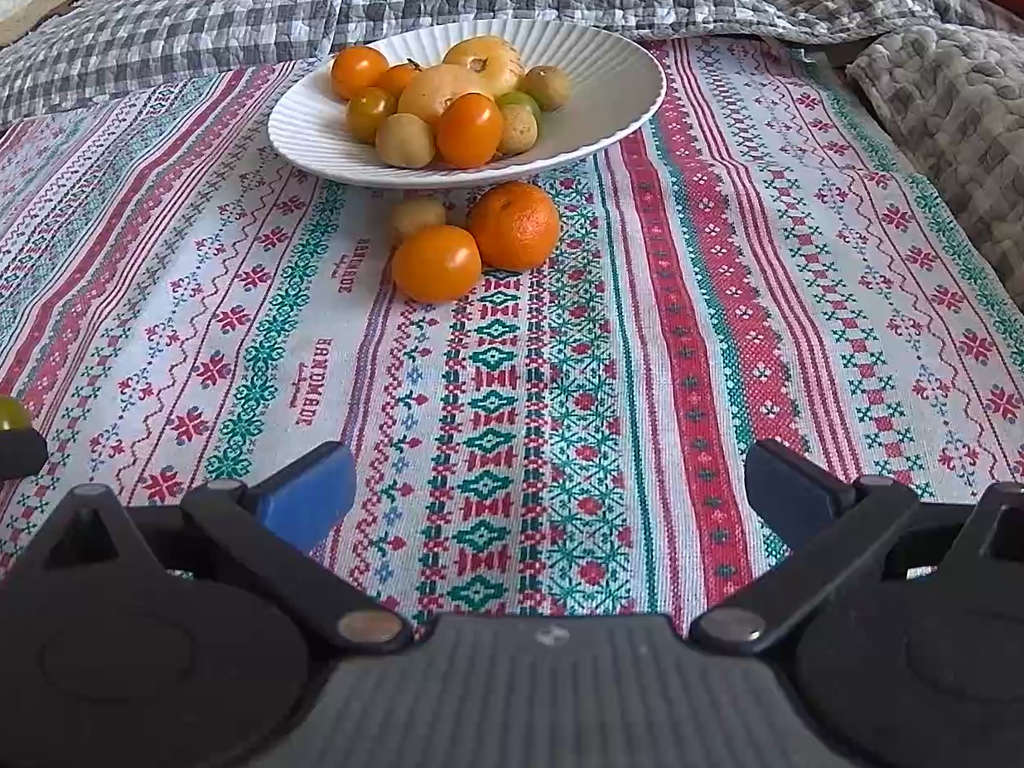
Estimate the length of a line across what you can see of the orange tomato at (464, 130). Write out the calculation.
Physical span ≈ 3.1 cm
Endpoints: (436, 130), (502, 130)
Apparent span = 502 - 436 = 66 px
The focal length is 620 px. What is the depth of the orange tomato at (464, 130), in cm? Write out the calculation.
Distance = focal length × physical span / apparent span = 620 × 3.1 / 66 = 29.1 cm
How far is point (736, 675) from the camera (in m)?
0.048
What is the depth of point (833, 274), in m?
0.250
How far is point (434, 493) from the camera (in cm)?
18.2
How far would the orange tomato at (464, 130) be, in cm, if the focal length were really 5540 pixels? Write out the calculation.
Distance = focal length × physical span / apparent span = 5540 × 3.1 / 66 = 260.2 cm
